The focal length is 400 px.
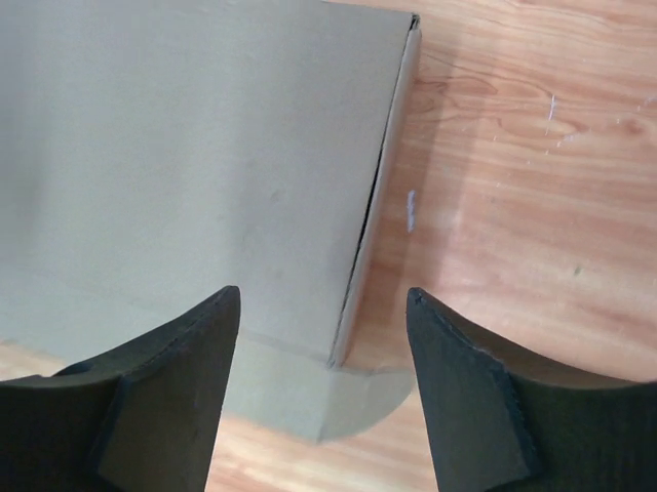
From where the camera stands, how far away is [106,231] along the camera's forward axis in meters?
0.23

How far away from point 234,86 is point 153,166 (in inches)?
2.55

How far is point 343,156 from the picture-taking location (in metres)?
0.20

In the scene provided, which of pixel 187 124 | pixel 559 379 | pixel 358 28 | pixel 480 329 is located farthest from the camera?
pixel 187 124

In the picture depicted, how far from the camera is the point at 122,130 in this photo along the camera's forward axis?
22.7 centimetres

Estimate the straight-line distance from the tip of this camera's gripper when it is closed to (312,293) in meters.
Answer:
0.07

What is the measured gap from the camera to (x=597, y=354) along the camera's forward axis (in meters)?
0.25

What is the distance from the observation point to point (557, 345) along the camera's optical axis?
25.0 centimetres

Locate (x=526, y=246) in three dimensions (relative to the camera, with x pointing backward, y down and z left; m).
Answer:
(-0.249, 0.002, -0.126)

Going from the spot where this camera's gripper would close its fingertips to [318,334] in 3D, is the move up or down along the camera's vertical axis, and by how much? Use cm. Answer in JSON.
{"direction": "down", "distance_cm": 3.0}

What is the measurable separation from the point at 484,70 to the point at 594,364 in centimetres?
19.6

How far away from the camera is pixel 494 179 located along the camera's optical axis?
249 mm

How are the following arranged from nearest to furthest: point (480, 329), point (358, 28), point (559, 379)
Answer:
point (559, 379), point (480, 329), point (358, 28)

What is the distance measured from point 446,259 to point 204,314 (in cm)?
18.3

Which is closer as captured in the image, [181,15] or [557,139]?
[181,15]

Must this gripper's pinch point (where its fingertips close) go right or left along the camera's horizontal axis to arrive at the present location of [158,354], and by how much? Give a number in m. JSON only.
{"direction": "left", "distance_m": 0.030}

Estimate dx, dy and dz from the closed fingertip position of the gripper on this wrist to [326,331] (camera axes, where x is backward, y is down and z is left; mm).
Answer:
(-65, 28, -7)

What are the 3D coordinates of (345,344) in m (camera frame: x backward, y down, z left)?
(-0.217, 0.055, -0.011)

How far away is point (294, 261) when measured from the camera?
21.4cm

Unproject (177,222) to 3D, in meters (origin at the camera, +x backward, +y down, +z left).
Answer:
(-0.226, -0.012, 0.084)

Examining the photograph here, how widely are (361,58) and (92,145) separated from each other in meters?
0.16

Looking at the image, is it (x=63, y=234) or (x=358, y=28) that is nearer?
(x=358, y=28)

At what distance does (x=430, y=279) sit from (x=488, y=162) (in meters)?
0.08

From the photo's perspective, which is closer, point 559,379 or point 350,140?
point 559,379

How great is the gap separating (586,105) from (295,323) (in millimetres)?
214

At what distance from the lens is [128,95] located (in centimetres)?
22.5

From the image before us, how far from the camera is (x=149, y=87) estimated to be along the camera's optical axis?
22.2 cm
